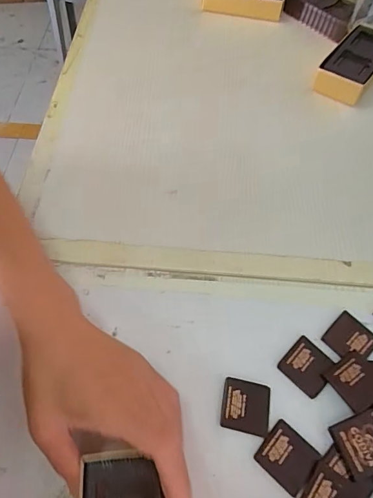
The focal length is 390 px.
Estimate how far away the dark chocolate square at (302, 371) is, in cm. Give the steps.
Edge pixels: (287, 350), (325, 385)
True span: about 4.0 cm
Span in pixels = sqrt((325 - 287)^2 + (385 - 350)^2) = 52 px
Distance from the camera = focal length * true span / span in pixels = 390 * 4.0 / 52 = 30.0 cm
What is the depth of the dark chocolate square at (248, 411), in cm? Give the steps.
Edge pixels: (249, 381), (242, 432)
True span: about 3.8 cm
Span in pixels = sqrt((249 - 242)^2 + (432 - 381)^2) = 51 px
Distance from the camera = focal length * true span / span in pixels = 390 * 3.8 / 51 = 29.1 cm
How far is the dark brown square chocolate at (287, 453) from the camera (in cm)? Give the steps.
Edge pixels: (264, 438), (308, 479)
True span: about 4.2 cm
Span in pixels = sqrt((308 - 264)^2 + (479 - 438)^2) = 60 px
Distance from the camera = focal length * true span / span in pixels = 390 * 4.2 / 60 = 27.3 cm
